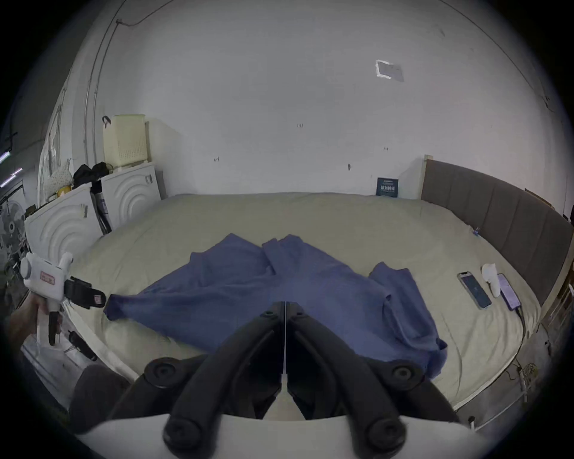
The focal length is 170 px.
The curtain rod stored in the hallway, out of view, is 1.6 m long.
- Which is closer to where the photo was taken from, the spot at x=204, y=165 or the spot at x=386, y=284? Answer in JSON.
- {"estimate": "spot at x=386, y=284"}
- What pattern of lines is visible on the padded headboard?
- Vertical seams
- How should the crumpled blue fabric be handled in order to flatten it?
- Grip it gently by its edges and spread it outward slowly to remove the folds.
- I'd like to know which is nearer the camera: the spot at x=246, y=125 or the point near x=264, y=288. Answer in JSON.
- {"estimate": "point near x=264, y=288"}
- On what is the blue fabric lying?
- The blue fabric is lying on the bed, on top of its pale beige-green cover.
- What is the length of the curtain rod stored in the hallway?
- 1.6 m
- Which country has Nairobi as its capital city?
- Nairobi is the capital city of Kenya.
